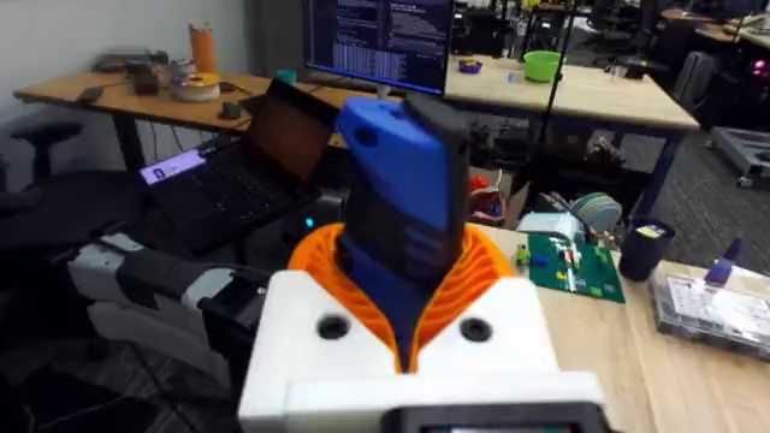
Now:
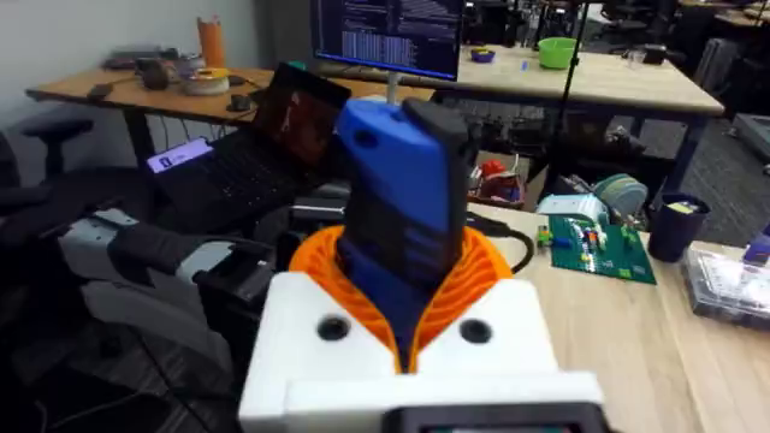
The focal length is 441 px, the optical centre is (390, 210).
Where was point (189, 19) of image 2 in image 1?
[181, 25]
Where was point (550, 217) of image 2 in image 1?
[529, 235]
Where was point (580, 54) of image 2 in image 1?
[564, 69]
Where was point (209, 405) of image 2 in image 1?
[195, 408]
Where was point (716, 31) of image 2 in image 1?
[696, 45]
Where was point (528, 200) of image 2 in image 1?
[509, 217]
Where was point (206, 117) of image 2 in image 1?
[197, 124]
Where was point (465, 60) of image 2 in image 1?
[453, 71]
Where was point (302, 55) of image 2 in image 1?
[293, 65]
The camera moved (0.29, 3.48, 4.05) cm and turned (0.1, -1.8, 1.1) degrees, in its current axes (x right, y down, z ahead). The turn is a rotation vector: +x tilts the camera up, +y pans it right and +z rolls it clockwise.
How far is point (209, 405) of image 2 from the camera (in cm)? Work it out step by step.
Match in image 1: (195, 408)
Lens distortion: small
With the camera's turn undone = (195, 408) rotated by (-0.1, 1.8, -1.1) degrees = (215, 410)
Shift in x = 215 - 209 = 6 px, too small to triangulate
Depth by eye: about 131.0 cm
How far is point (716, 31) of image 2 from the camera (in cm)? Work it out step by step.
Match in image 1: (696, 45)
Lens distortion: small
With the camera's turn undone = (696, 45) rotated by (-0.1, 1.8, -1.1) degrees = (713, 36)
Shift in y = 36 - 31 = 5 px, too small to triangulate
Depth by eye: about 502.9 cm
